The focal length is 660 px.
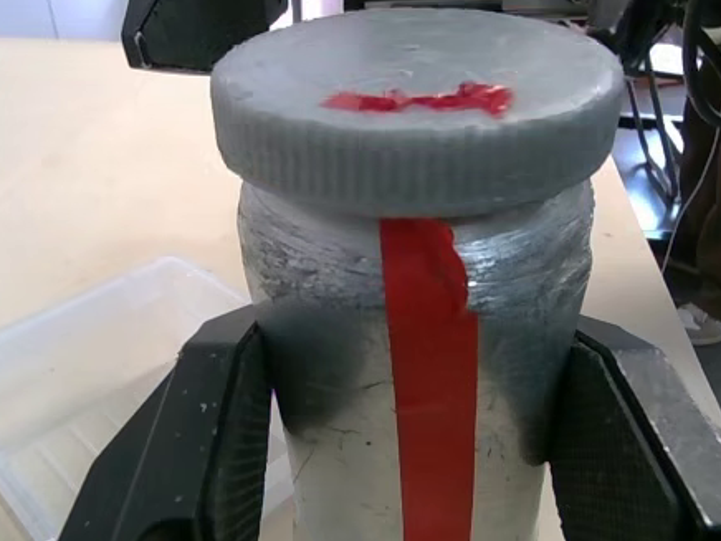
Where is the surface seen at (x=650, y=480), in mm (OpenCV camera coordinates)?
(28, 20, 62)

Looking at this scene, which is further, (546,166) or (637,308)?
(637,308)

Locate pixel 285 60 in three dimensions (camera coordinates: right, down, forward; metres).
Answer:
(-0.009, -0.025, 0.079)

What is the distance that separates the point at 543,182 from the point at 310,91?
2.6 cm

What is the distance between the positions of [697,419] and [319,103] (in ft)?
0.165

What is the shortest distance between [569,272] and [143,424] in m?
0.050

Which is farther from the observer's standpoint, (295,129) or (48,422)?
(48,422)

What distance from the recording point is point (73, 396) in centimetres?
27.6

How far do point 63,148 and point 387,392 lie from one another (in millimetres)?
498

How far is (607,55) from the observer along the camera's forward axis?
0.253 ft

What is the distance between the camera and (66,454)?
9.92 inches

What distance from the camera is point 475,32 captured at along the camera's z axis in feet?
0.287

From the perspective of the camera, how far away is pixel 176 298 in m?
0.327

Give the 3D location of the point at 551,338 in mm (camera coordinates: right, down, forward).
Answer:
(22, 8, 76)

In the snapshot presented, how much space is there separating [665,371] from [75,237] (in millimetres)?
374

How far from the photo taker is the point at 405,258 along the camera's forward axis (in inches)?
2.61

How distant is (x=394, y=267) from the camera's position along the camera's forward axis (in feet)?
0.220

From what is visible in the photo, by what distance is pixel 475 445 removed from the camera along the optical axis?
0.078m

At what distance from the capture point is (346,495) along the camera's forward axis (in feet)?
0.281

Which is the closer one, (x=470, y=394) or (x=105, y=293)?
(x=470, y=394)
